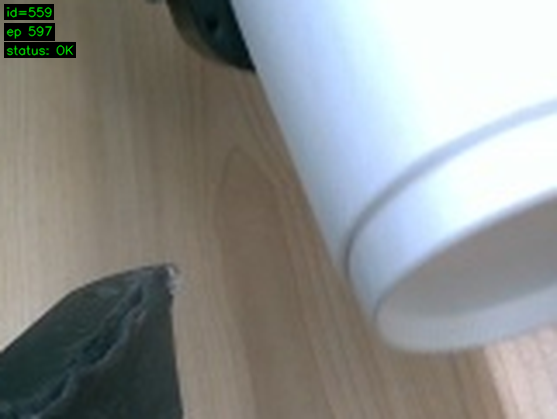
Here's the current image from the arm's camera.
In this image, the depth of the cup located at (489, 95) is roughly 3.8 inches.
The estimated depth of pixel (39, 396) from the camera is 2.7 inches.
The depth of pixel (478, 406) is 8.0 inches.
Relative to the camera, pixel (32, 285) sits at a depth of 10.4 inches.
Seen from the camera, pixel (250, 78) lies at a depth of 11.7 inches.
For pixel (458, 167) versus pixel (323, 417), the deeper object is pixel (323, 417).
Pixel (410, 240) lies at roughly 4.0 inches from the camera.
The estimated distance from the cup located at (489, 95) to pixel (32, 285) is 8.0 inches.
